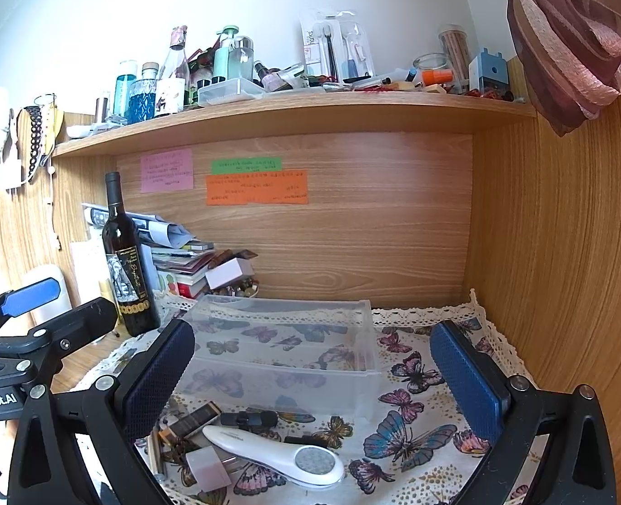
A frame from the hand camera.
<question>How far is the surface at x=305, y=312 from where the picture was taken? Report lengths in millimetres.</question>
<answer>415 mm from the camera.</answer>
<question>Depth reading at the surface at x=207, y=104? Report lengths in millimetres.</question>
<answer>269 mm from the camera.</answer>
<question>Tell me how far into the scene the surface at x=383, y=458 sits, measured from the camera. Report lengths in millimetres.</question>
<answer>I'd estimate 211 mm.</answer>
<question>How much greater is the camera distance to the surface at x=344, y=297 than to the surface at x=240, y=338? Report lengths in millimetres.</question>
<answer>121 mm behind.</answer>
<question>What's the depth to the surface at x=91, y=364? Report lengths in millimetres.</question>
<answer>Estimated at 325 mm.</answer>
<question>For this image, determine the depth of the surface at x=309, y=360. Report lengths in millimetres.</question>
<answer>Maybe 379 mm.</answer>
